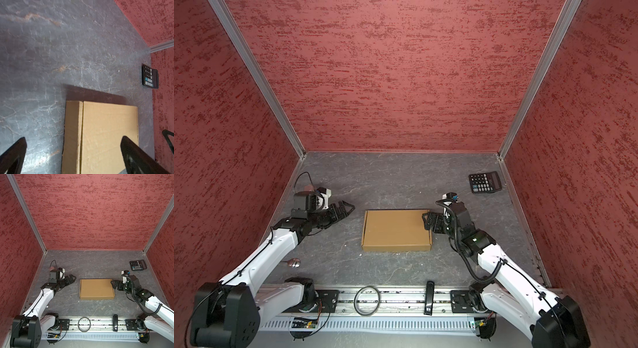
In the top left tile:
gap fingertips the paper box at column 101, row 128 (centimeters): 14.5
